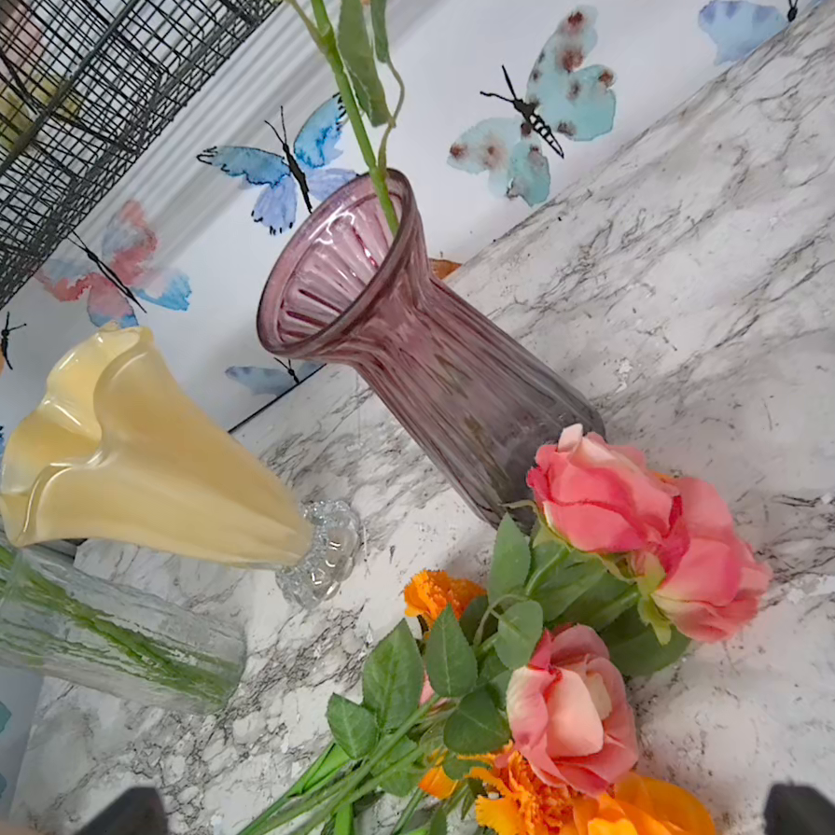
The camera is 340 mm above the counter.
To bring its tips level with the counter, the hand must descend 252 mm.
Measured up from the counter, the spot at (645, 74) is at 33 mm.
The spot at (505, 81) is 96 mm above the counter.
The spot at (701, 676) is 0 mm above the counter.
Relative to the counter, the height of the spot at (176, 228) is 180 mm.
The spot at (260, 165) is 170 mm above the counter.
